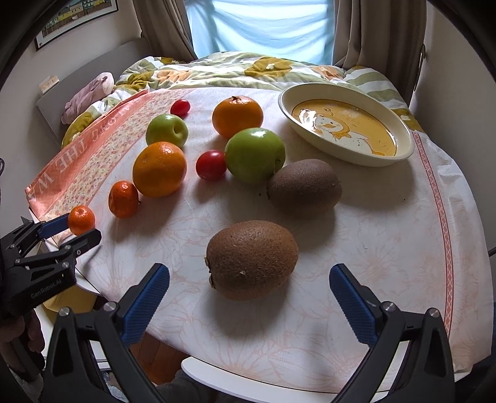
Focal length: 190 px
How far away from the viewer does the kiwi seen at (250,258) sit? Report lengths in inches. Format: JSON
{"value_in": 4.2}
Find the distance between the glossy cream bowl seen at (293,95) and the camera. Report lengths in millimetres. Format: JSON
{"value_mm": 244}
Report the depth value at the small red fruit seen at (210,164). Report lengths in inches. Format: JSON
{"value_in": 6.9}
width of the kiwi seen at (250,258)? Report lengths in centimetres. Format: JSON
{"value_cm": 5.8}
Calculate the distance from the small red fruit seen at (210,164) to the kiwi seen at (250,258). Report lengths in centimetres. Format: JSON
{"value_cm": 10.5}
